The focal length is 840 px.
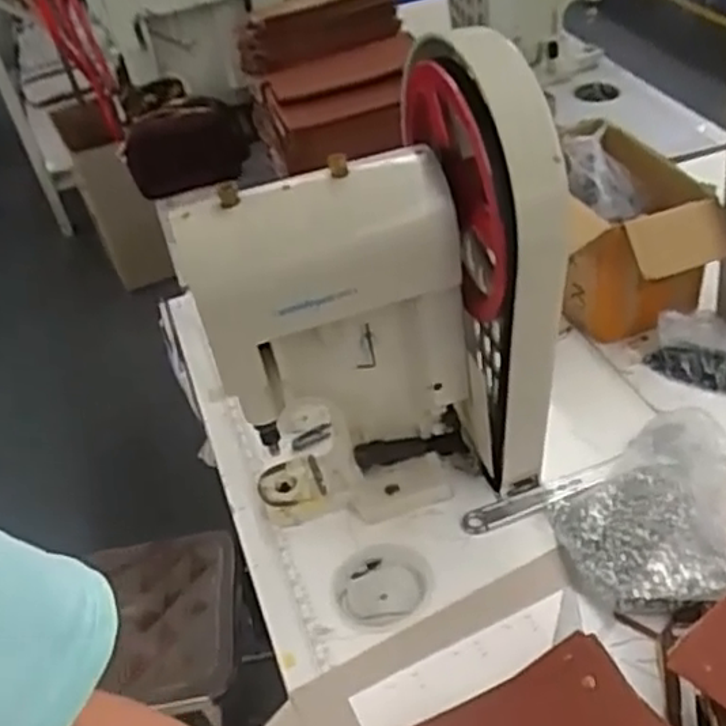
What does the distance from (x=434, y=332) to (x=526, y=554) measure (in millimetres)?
243

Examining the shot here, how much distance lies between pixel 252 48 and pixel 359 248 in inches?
28.07

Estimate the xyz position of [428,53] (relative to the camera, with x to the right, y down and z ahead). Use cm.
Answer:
(6.2, -28.5, 78.9)

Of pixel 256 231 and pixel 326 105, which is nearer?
pixel 256 231

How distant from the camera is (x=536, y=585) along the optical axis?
2.681ft

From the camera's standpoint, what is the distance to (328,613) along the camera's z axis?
2.830 feet

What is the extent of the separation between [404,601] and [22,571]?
548 mm

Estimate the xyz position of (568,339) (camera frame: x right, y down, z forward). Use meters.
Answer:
(0.272, -0.031, 1.097)

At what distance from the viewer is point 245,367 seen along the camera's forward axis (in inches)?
30.43

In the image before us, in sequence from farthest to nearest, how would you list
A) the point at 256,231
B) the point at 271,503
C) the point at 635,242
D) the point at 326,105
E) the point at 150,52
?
the point at 150,52
the point at 326,105
the point at 635,242
the point at 271,503
the point at 256,231

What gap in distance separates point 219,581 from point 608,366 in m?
0.635

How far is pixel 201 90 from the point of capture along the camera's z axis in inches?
61.91

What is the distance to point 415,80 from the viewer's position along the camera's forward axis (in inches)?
31.73

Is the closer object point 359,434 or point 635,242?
point 359,434

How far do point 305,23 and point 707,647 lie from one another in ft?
3.587

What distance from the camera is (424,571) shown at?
86.5 cm

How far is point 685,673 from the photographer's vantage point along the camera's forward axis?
2.199ft

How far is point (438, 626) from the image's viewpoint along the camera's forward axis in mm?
817

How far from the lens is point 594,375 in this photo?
1.067 meters

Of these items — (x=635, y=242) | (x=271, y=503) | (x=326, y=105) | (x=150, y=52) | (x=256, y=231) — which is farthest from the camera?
(x=150, y=52)

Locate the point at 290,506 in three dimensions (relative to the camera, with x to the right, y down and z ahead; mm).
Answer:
(-79, 158, 924)

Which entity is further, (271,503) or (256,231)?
(271,503)

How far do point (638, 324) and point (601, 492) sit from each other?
1.064ft
